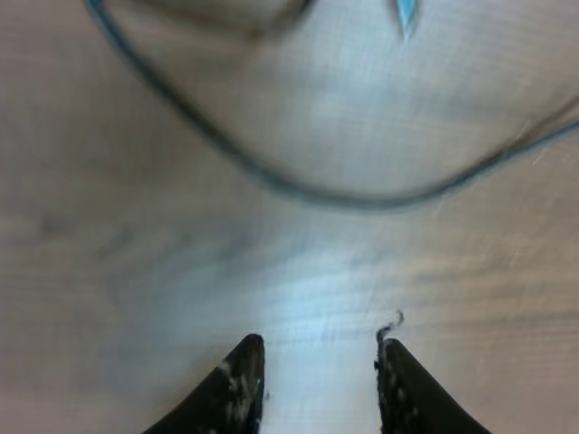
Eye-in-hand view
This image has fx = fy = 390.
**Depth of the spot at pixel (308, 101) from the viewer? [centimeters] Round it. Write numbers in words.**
Nineteen centimetres

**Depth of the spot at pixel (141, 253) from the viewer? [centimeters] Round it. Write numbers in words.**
Twenty-two centimetres

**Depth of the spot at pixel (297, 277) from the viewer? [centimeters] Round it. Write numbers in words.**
Twenty-three centimetres

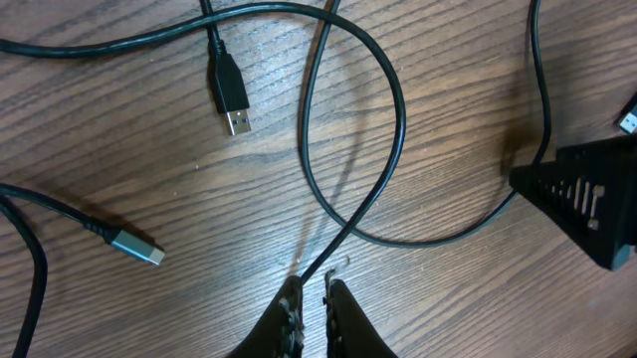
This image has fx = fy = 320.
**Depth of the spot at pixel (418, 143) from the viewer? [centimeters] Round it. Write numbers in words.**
Twenty-two centimetres

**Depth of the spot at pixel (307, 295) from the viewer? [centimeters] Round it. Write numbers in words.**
Twenty-two centimetres

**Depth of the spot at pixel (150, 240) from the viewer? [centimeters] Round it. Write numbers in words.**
Eighteen centimetres

